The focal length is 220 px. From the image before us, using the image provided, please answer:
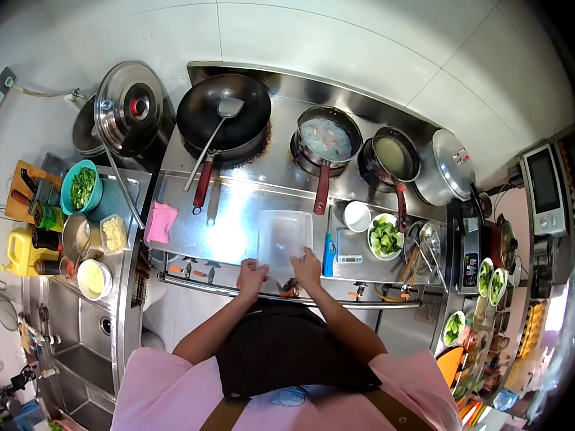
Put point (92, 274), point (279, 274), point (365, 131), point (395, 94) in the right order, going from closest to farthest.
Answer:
1. point (92, 274)
2. point (395, 94)
3. point (365, 131)
4. point (279, 274)

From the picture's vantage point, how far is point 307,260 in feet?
1.973

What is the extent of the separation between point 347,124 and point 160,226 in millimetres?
791

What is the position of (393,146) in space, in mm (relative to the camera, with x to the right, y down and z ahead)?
(441, -279, 803)

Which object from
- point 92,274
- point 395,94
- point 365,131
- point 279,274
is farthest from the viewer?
point 279,274

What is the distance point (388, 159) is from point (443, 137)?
11.02 inches

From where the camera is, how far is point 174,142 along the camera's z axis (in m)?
0.734

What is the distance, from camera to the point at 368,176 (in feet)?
2.631

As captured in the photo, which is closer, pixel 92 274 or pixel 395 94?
pixel 92 274

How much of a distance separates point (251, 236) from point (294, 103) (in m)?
0.591

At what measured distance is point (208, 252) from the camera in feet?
2.458

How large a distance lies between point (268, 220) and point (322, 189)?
0.655 ft

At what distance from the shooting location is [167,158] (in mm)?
730

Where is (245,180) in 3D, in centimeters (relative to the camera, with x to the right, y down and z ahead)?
(-14.7, -12.4, 76.8)

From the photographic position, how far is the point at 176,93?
861mm

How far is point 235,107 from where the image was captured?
0.775m

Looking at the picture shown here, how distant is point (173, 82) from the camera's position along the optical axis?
0.798 meters

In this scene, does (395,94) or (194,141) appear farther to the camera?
(395,94)

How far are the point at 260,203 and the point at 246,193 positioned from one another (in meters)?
0.063

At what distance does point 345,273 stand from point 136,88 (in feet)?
3.681

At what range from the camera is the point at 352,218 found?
793 mm

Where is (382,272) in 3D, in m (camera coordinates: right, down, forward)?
(0.398, 0.232, 0.835)

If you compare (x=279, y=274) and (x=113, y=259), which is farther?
(x=279, y=274)
